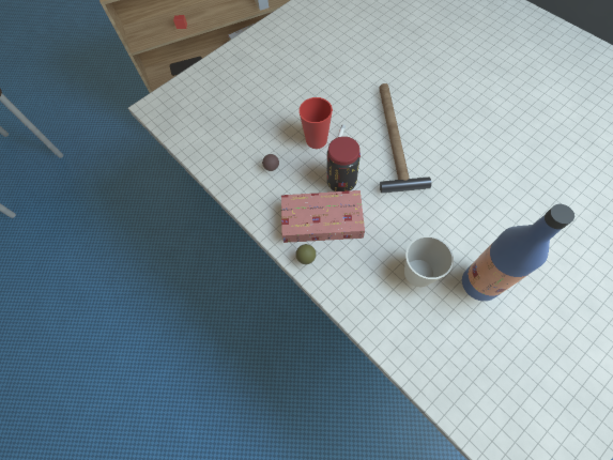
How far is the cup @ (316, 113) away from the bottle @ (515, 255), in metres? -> 0.54 m or so.
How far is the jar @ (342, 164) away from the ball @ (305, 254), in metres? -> 0.20 m or so.
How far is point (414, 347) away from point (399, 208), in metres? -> 0.30 m or so.
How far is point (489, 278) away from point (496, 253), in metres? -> 0.07 m or so.
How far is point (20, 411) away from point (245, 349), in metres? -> 0.91 m or so.
